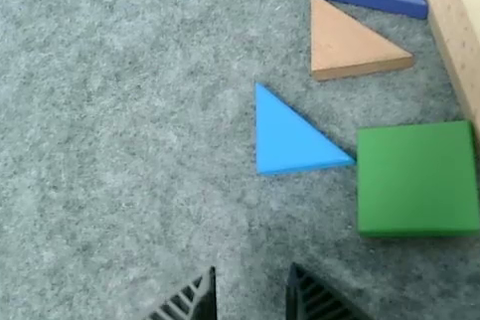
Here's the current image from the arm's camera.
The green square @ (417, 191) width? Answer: 0.032 meters
